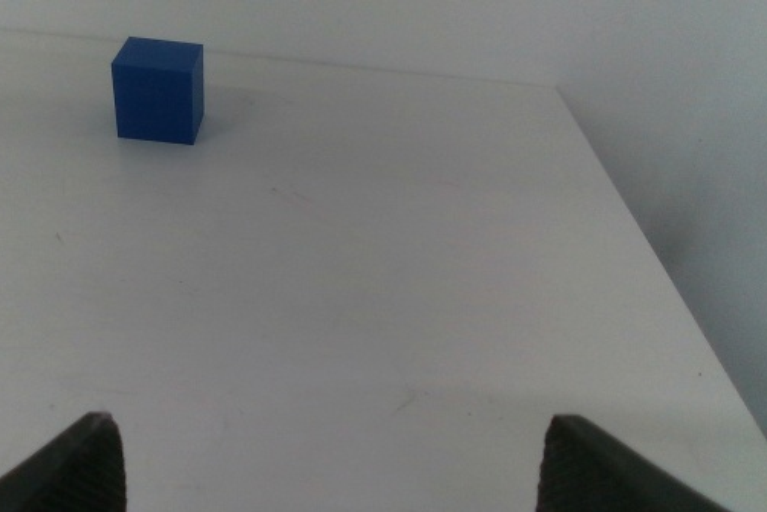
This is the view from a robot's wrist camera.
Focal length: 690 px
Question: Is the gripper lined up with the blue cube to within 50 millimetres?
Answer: No.

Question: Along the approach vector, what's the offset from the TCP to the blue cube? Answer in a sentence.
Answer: The forward distance from the fingertips along the gripper's axis to the blue cube is 360 millimetres.

